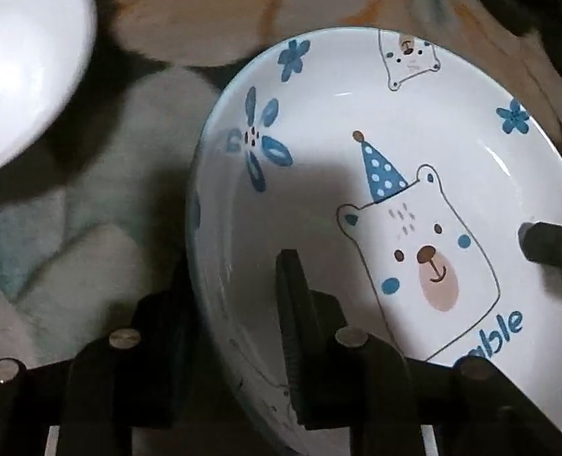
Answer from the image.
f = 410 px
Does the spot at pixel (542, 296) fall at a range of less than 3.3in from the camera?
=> nope
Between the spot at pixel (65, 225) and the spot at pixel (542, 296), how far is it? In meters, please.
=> 0.215m
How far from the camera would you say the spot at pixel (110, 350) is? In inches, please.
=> 2.9in
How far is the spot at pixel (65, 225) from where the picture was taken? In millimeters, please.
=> 149mm
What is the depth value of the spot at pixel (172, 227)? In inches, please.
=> 6.5in
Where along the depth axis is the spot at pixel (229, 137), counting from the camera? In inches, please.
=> 5.1in
